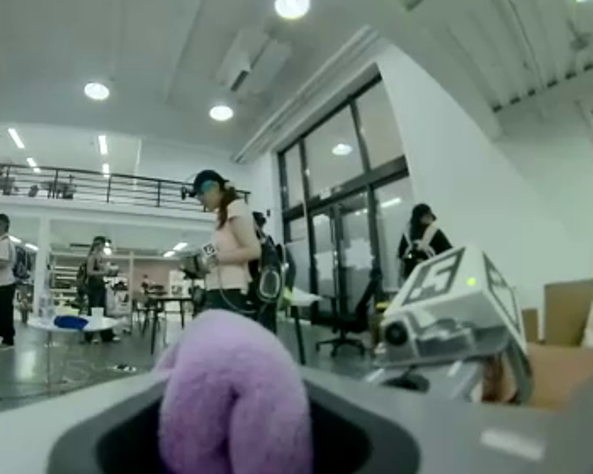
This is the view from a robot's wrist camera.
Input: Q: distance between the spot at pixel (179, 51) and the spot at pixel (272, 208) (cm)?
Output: Approx. 417.9 cm.
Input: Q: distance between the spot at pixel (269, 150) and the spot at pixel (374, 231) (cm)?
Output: Approx. 355.0 cm.
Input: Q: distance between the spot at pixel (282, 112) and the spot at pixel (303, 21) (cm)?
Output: Approx. 197.6 cm.
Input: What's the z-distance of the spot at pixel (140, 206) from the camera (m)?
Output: Approx. 5.017 m.
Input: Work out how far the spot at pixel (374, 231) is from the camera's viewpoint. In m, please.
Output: Approx. 4.530 m.
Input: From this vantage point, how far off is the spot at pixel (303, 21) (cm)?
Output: Approx. 399.0 cm.
